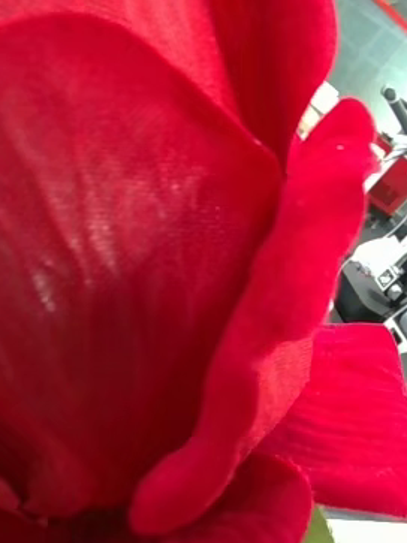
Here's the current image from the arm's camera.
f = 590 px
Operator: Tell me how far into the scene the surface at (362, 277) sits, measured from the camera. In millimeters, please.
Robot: Estimated at 4239 millimeters.
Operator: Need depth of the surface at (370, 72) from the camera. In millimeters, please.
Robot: Depth: 6237 millimeters.
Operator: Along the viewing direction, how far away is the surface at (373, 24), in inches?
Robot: Maybe 240.0 inches.
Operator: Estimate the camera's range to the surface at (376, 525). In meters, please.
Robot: Maybe 0.846 meters.
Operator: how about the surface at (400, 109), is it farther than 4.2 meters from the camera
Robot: Yes.
